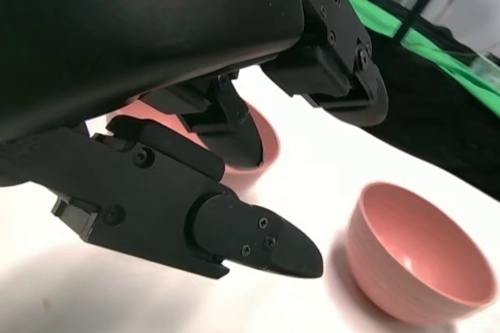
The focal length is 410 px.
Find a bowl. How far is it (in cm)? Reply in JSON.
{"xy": [422, 264], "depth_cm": 35.4}
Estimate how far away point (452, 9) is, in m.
2.218
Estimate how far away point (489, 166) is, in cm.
99.8
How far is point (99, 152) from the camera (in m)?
0.085
